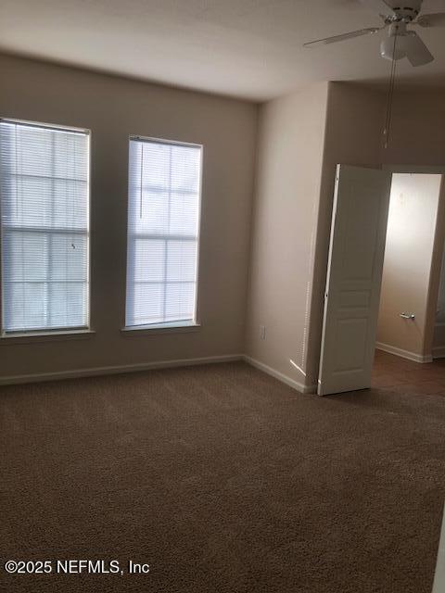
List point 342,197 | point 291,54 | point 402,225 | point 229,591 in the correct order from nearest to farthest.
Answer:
point 229,591
point 291,54
point 342,197
point 402,225

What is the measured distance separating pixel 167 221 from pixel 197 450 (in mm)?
2378

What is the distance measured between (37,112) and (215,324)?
2.63m

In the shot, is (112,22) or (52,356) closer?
(112,22)

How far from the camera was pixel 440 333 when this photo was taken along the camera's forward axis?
5938 millimetres

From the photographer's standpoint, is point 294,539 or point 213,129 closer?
point 294,539

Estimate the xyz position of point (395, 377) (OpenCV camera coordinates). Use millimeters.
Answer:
(1849, 867, 5059)

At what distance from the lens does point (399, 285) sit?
5961 mm

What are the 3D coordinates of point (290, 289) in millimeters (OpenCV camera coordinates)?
(660, -67, 4582)

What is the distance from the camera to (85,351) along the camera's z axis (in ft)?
14.7

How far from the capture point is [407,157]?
14.2 ft

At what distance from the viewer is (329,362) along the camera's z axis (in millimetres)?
4328

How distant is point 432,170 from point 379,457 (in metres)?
2.67

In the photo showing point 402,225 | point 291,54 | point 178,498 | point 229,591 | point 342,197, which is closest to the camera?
point 229,591

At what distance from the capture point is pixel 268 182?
4.88 metres

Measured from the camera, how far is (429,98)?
167 inches

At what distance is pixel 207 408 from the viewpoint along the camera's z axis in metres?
3.92

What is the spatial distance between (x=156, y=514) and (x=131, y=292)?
2.51 metres

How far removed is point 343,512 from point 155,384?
2.26 m

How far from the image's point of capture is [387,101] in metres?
4.27

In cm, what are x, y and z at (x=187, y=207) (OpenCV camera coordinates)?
(-35, -91, 480)

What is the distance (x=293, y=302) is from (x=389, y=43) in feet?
8.17

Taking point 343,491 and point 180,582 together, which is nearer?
point 180,582
